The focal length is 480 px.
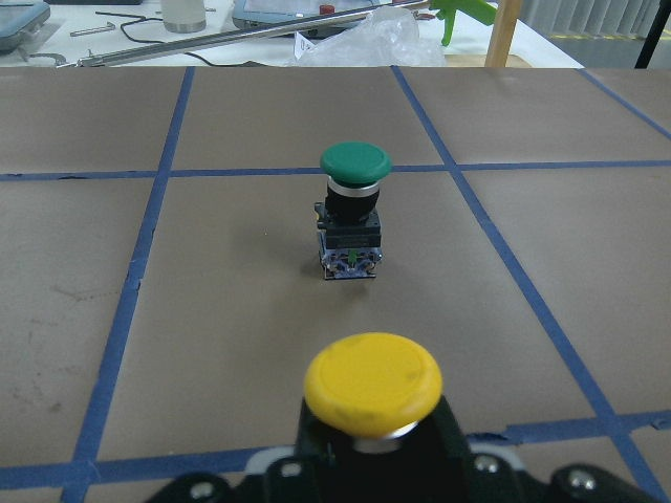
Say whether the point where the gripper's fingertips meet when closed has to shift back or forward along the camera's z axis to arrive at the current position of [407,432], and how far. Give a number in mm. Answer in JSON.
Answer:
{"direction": "back", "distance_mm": 28}

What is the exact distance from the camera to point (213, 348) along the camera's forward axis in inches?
10.08

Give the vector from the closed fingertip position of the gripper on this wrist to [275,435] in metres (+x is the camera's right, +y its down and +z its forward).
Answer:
(-0.041, 0.025, 0.060)

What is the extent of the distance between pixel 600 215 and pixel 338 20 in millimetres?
583

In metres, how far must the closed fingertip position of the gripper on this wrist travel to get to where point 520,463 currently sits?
0.089

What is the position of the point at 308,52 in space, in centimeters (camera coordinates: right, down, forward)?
(-4.4, -26.5, 65.5)

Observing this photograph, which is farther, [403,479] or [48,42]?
[48,42]

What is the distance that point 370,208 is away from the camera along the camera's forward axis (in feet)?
0.895

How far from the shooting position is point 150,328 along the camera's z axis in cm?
26.4

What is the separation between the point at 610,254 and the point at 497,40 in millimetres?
549

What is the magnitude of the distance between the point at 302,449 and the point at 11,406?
177 millimetres

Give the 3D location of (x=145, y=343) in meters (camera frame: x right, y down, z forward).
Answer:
(-0.104, 0.050, 0.257)

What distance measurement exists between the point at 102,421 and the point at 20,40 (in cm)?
82.9

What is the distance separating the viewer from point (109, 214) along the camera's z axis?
342mm

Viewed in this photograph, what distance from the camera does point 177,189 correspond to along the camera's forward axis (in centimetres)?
37.0

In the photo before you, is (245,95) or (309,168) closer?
(309,168)

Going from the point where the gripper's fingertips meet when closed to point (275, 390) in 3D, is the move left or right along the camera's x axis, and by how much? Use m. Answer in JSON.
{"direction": "left", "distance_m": 0.043}

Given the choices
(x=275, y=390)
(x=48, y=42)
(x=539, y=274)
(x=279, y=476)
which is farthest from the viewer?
(x=48, y=42)

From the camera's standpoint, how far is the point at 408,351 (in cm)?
14.5

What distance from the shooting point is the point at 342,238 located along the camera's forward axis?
0.279m

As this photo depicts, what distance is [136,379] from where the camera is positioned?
0.239 m

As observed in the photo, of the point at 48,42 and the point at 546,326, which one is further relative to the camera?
the point at 48,42

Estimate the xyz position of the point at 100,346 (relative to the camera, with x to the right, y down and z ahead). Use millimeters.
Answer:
(-126, 51, 254)

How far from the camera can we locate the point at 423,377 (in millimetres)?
137

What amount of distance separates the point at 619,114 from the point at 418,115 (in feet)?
0.707

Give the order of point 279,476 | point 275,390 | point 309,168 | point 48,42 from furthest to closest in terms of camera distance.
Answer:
point 48,42
point 309,168
point 275,390
point 279,476

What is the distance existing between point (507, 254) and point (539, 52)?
0.714m
